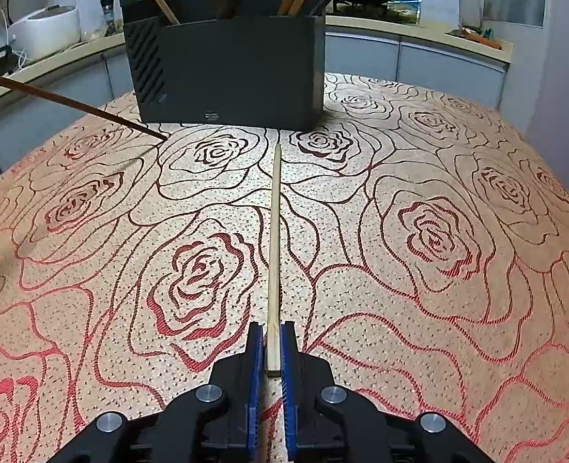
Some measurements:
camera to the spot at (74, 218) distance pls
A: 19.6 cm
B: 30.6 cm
A

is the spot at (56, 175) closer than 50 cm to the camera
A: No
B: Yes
B

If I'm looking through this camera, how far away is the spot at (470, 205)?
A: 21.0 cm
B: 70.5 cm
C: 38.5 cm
A

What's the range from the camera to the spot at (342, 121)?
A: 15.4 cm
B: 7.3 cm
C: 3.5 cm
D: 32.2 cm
D

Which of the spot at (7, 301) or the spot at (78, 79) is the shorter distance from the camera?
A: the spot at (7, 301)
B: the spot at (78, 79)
A

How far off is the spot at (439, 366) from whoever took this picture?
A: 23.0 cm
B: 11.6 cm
B

